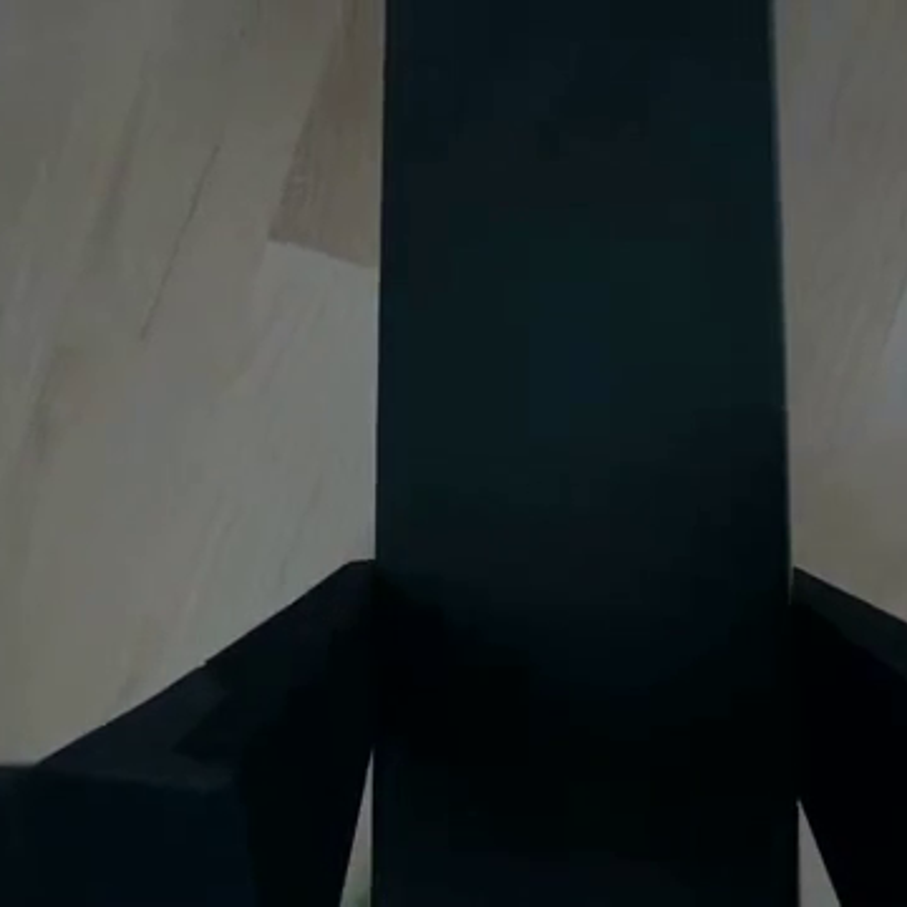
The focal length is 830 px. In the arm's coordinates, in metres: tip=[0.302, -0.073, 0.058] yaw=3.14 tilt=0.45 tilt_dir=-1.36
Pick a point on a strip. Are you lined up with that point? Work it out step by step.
Strip: pixel (580, 379)
Where the gripper would land: (574, 596)
Offset right in the picture ≈ 0.001 m
Offset up in the picture ≈ 0.026 m
Picture right, in the arm's axes = (cos(yaw), sin(yaw)) = (cos(3.14), sin(3.14)) = (-1.000, 0.002)
Picture up, in the arm's axes = (-sin(yaw), cos(yaw)) = (-0.002, -1.000)
Move = offset right * picture right + offset up * picture up = 0.001 * (-1.000, 0.002) + 0.026 * (-0.002, -1.000) = (-0.001, -0.026) m
Goal = tip + move = (0.302, -0.073) + (-0.001, -0.026) = (0.301, -0.099) m
Length of the move = sqrt((-0.001)^2 + (-0.026)^2) = 0.026 m
Lined up (within 0.02 m)? 0.026 >= 0.02, so no
